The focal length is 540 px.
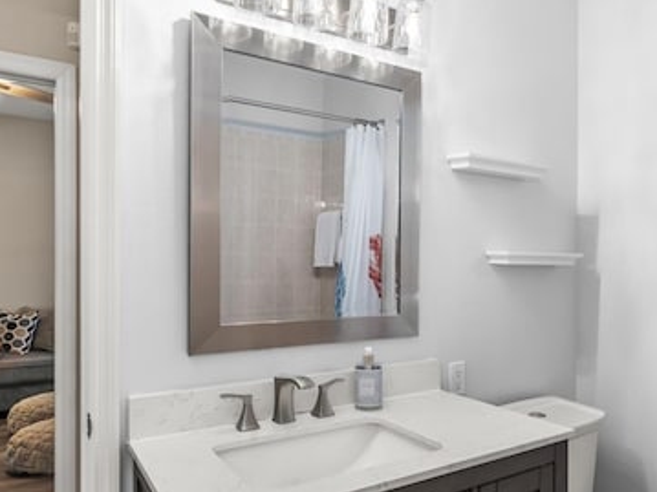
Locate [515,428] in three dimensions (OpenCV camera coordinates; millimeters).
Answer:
(478, 468, 1314)

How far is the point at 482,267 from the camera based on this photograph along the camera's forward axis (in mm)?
1895

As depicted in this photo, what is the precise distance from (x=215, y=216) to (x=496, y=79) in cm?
120

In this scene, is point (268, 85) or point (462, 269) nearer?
point (268, 85)

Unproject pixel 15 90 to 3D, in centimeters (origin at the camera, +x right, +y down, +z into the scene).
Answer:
(-223, -110, 411)

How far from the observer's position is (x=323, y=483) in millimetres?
996

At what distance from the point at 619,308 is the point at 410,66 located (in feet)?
3.96

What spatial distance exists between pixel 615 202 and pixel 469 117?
0.69m

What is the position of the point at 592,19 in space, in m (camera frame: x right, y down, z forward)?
(1.06, -0.91, 2.16)

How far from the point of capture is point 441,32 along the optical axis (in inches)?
73.1

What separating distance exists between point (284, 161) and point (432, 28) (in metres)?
0.76

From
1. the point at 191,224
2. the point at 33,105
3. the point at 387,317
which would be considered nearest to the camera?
the point at 191,224

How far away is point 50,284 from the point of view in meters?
5.52

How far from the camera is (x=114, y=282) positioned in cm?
129

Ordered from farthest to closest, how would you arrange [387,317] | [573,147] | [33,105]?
[33,105], [573,147], [387,317]

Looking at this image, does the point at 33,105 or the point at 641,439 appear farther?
the point at 33,105

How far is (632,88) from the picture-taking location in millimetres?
1996

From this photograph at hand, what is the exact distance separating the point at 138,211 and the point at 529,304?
1434mm

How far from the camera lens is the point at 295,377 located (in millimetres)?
1424

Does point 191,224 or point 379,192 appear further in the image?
point 379,192

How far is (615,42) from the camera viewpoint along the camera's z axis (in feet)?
6.77

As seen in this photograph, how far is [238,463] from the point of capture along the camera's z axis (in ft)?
4.14

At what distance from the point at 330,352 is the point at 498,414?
513 millimetres
